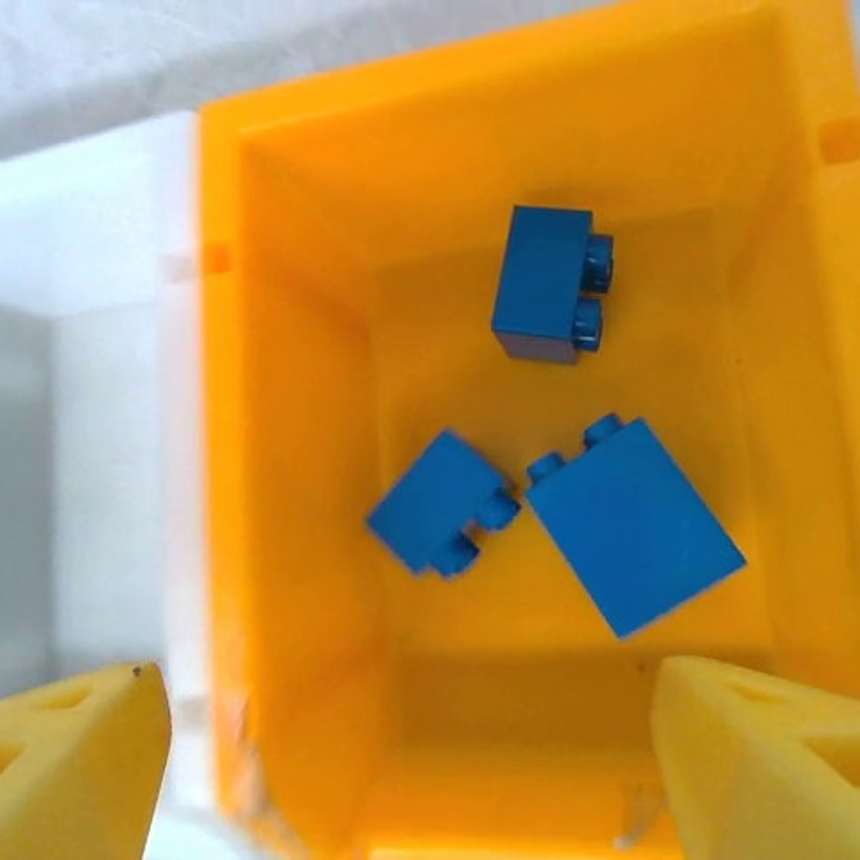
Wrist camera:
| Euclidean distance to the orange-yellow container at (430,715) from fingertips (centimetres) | 11.1 |
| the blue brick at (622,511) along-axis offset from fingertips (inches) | 2.5 |
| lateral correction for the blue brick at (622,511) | right |
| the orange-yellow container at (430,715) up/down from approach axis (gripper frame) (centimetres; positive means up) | -8.4 |
